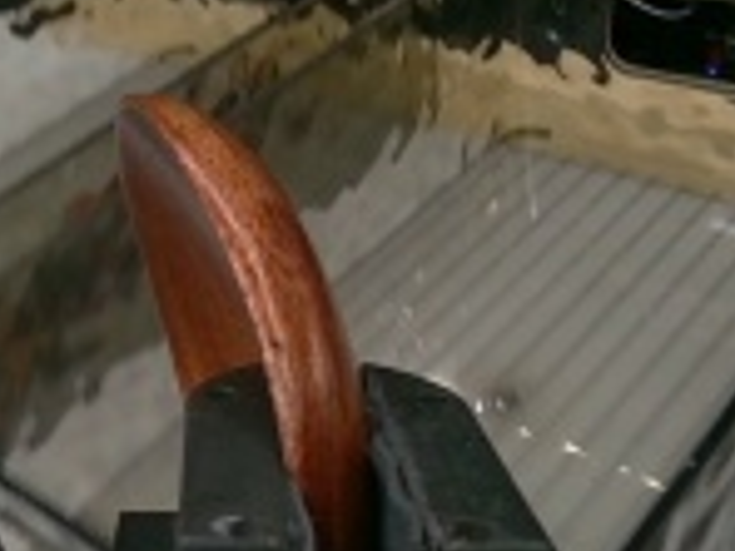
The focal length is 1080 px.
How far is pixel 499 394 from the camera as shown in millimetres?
302

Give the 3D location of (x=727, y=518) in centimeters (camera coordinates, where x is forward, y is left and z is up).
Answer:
(20.5, -6.5, -4.5)

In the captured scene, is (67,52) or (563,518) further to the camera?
(67,52)

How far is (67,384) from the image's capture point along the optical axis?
0.27m

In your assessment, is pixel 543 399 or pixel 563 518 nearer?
pixel 563 518

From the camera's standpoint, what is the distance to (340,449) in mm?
85

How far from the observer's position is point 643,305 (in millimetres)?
324

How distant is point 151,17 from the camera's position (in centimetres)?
49.3

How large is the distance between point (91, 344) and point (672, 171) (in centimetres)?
20.2

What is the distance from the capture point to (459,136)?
1.265 ft

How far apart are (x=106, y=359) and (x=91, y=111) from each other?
0.22m

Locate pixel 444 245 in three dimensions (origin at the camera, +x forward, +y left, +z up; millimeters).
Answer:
(359, -23, 9)

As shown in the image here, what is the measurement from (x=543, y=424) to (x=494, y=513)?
0.723ft

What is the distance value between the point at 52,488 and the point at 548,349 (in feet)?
0.47

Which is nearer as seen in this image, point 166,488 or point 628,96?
point 166,488

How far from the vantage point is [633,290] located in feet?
1.08

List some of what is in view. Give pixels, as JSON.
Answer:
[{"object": "wooden spoon", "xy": [235, 225]}]

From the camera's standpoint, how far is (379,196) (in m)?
0.36
